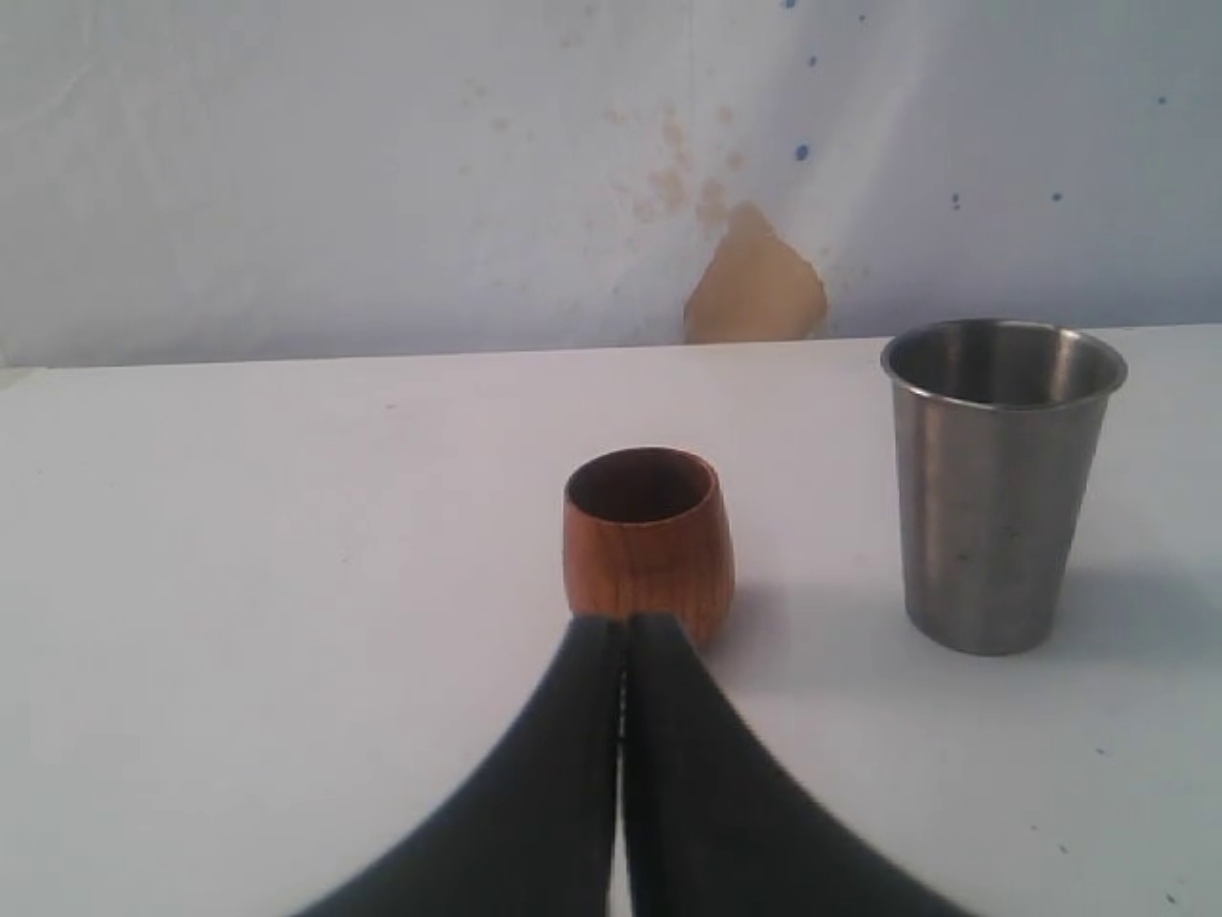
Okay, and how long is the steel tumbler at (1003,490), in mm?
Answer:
Along its longest axis, the steel tumbler at (1003,490) measures 141 mm.
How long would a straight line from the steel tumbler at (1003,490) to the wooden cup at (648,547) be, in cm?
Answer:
The 3D distance between the steel tumbler at (1003,490) and the wooden cup at (648,547) comes to 13.7 cm.
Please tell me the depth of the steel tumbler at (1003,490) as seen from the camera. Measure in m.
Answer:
The depth of the steel tumbler at (1003,490) is 0.352 m.
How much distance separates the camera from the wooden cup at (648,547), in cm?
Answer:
In camera coordinates, the wooden cup at (648,547) has a depth of 38.3 cm.
